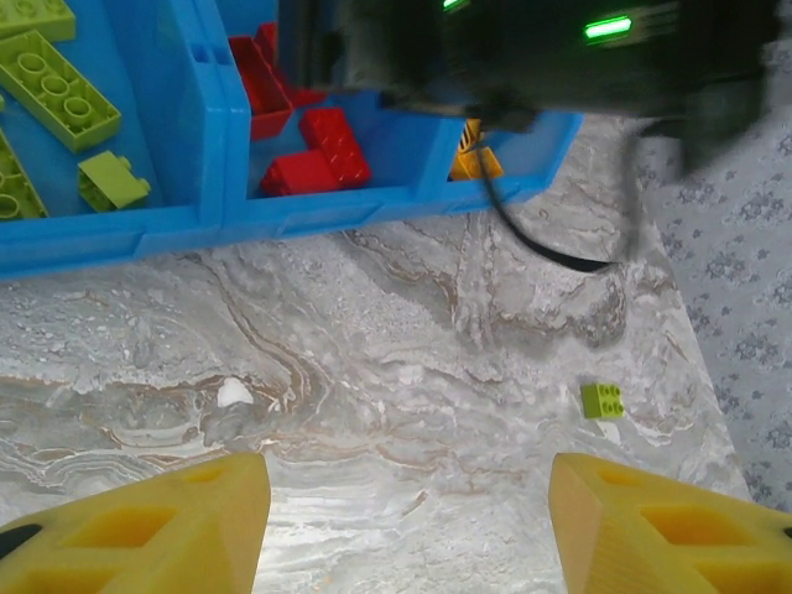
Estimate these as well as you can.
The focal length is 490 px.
Side of the lime green lego at (x=37, y=74) the gripper is on (as seen in the image): right
Compared with the lime green brick at (x=108, y=185), the jaws are further to the right in the image.
In this shot, the vertical image direction of the lime green lego at (x=37, y=74) with respect to the lime green brick at (x=108, y=185) is up.
